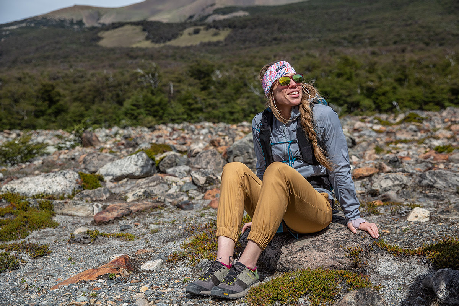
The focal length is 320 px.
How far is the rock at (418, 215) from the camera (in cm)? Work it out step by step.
Edges: (407, 217), (429, 218)
True size ≈ 29.2 cm
Size in the image = √((429 − 407)² + (218 − 217)²) = 22 px
Distance from the camera = focal length × true size / size in the image = 320 × 29.2 / 22 = 424.7 cm
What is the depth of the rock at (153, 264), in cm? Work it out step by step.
Edges: (140, 268), (163, 263)
True size ≈ 23.9 cm
Size in the image = √((163 − 140)² + (268 − 263)²) = 24 px
Distance from the camera = focal length × true size / size in the image = 320 × 23.9 / 24 = 318.7 cm
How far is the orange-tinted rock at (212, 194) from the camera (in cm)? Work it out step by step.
Edges: (203, 196), (219, 191)
True size ≈ 33.5 cm
Size in the image = √((219 − 203)² + (196 − 191)²) = 17 px
Distance from the camera = focal length × true size / size in the image = 320 × 33.5 / 17 = 630.6 cm
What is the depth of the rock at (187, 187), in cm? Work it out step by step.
Edges: (180, 190), (197, 186)
True size ≈ 37.8 cm
Size in the image = √((197 − 180)² + (190 − 186)²) = 17 px
Distance from the camera = focal length × true size / size in the image = 320 × 37.8 / 17 = 711.5 cm
